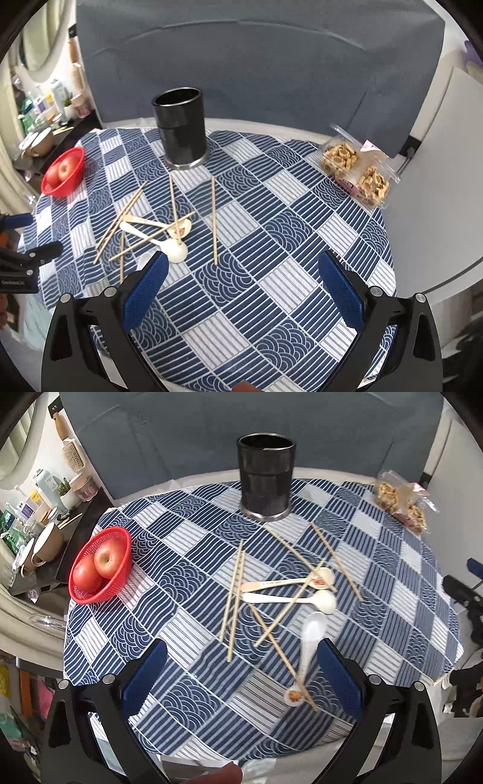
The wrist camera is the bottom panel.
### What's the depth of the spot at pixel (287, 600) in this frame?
roughly 28.4 cm

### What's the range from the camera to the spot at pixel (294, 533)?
roughly 34.7 cm

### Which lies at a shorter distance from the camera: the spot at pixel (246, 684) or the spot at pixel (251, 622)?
the spot at pixel (246, 684)

